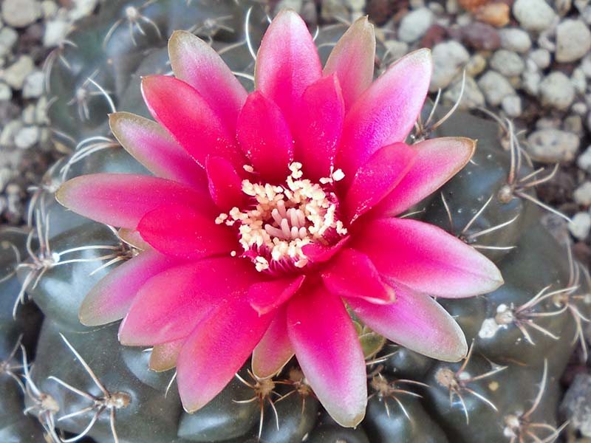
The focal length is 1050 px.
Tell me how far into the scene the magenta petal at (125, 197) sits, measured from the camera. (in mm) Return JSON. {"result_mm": 105}
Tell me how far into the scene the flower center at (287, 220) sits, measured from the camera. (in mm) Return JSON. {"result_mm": 114}
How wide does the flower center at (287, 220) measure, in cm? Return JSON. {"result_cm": 1.2}
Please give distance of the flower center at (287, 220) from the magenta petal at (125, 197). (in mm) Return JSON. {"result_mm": 18}
